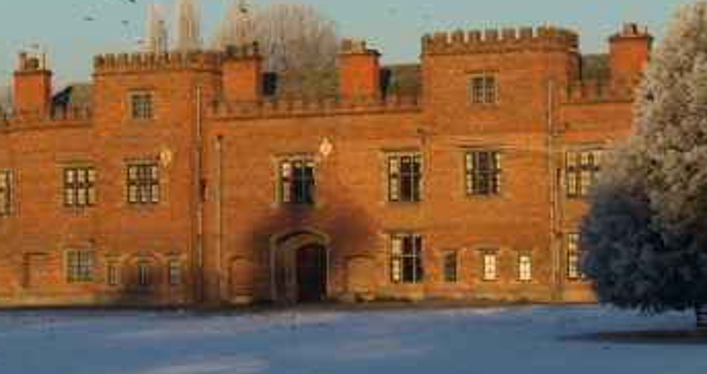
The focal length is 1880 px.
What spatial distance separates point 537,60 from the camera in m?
51.8

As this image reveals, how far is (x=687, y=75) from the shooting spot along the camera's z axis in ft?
116

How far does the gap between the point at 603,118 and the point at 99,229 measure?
15.6 metres

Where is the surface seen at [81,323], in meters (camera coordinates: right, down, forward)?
(-6.37, 3.20, 43.96)

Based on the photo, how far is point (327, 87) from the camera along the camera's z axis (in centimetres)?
5578

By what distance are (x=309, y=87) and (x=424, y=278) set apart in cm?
723

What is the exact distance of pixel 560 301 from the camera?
51.1 m

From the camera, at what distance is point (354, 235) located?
175 feet

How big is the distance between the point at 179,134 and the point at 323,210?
5134 mm

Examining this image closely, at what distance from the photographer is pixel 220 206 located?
180 ft

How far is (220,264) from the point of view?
55.1 m

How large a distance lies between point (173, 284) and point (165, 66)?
647cm

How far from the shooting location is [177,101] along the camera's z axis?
2185 inches

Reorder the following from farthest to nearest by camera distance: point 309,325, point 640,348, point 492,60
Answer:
point 492,60 > point 309,325 > point 640,348

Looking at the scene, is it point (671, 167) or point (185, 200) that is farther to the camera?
point (185, 200)

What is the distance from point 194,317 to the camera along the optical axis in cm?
4666

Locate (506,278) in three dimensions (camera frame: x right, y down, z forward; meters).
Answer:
(4.17, 2.49, 52.04)

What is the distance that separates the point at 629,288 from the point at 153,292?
2350 cm

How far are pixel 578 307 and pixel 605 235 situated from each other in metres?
13.1

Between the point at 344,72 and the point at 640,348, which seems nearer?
the point at 640,348

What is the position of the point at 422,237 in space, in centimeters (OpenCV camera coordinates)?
(191, 140, 5295)

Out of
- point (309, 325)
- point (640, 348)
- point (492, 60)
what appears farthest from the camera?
point (492, 60)

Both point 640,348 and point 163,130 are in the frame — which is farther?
point 163,130
